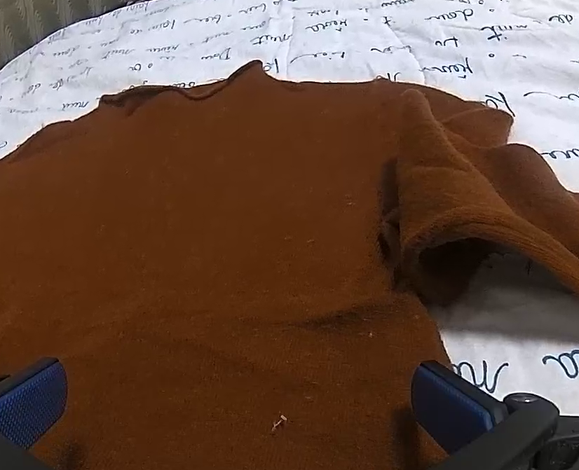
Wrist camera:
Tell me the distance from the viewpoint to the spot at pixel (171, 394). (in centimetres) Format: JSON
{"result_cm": 19.5}
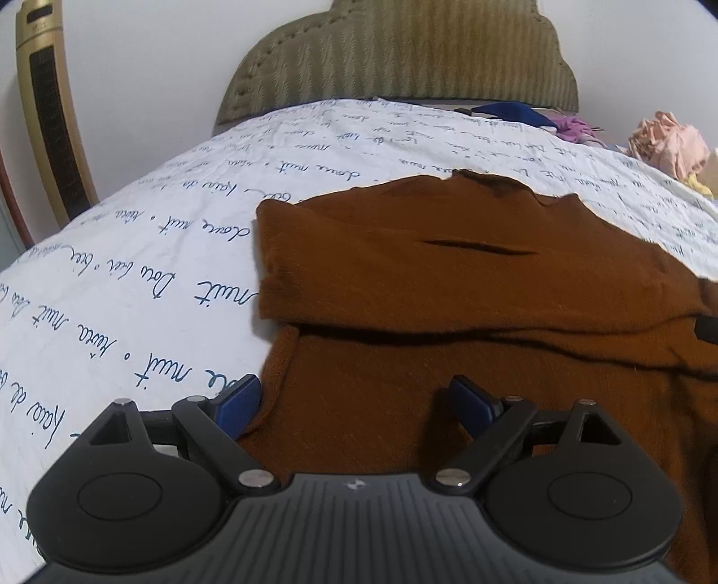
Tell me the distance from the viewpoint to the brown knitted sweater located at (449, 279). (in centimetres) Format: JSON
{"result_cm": 20.5}
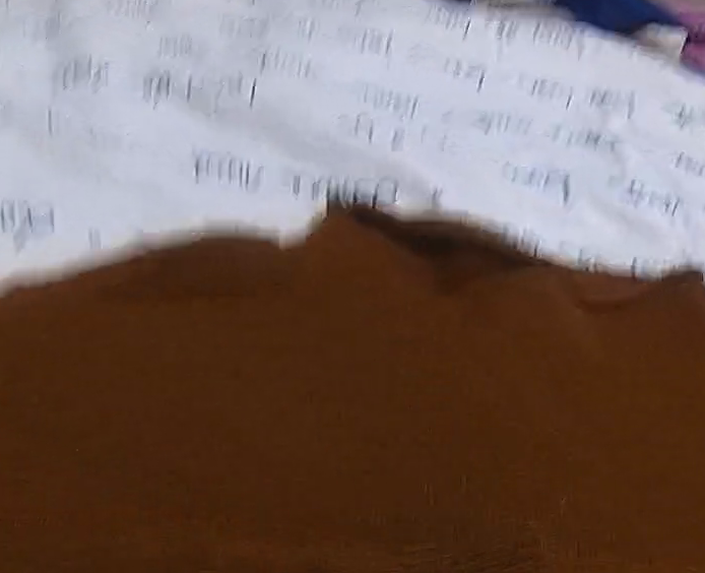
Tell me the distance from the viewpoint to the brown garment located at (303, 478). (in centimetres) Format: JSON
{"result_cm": 17.9}
